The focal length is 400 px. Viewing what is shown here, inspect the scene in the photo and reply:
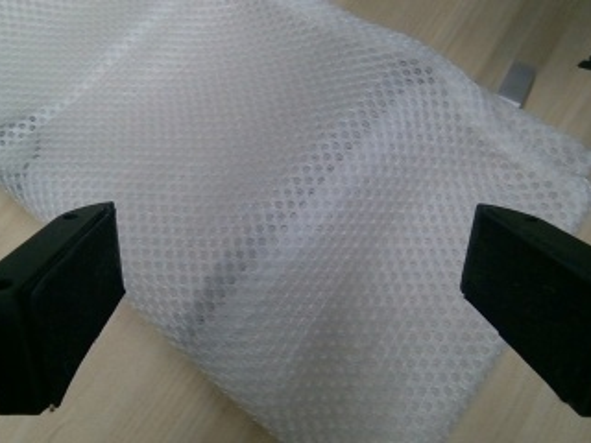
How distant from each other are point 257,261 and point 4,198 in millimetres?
113

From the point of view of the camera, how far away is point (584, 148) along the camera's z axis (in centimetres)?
16.8

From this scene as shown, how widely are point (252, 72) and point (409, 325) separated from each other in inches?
4.89

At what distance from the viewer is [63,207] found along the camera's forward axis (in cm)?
15.4

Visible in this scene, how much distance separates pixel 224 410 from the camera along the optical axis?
0.143 m

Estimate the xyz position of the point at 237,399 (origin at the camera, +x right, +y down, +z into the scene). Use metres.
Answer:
(-0.020, 0.061, 0.136)

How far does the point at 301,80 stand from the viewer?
175 mm

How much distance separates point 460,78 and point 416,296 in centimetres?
9.0

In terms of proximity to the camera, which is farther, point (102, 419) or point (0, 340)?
point (102, 419)

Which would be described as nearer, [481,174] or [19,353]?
[19,353]

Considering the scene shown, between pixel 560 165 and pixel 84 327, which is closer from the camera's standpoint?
pixel 84 327

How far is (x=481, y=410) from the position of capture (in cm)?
14.7

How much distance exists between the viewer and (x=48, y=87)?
17.2 centimetres

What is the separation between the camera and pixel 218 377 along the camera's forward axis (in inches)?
5.40

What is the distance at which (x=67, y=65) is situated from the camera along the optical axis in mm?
176

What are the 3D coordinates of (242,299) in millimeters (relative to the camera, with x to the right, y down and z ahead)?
(-19, 28, 143)

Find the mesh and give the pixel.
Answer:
[289, 213]

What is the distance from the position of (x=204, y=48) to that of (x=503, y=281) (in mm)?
157
